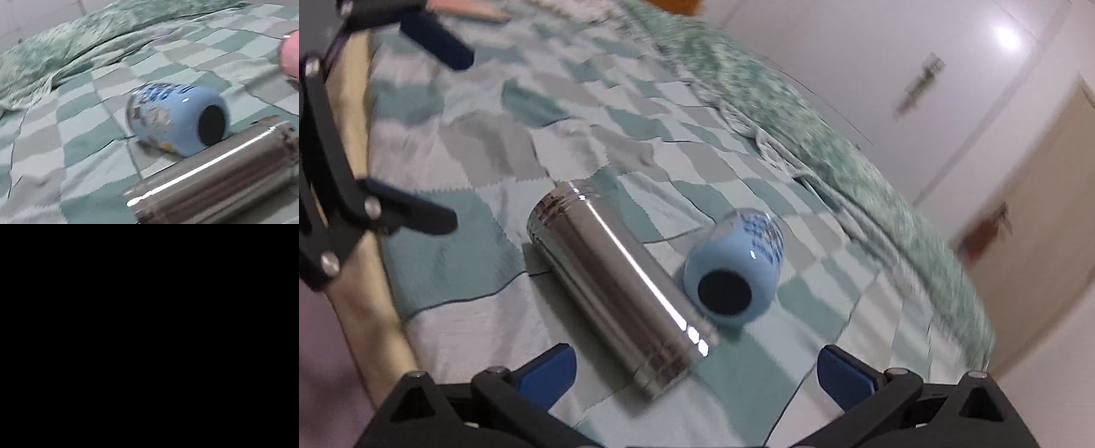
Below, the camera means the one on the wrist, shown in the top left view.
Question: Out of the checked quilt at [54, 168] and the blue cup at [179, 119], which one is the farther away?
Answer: the checked quilt

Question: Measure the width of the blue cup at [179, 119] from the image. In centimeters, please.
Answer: ~7.8 cm

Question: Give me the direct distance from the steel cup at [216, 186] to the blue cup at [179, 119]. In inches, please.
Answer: ~4.6 in

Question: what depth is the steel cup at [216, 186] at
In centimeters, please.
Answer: ~24.0 cm

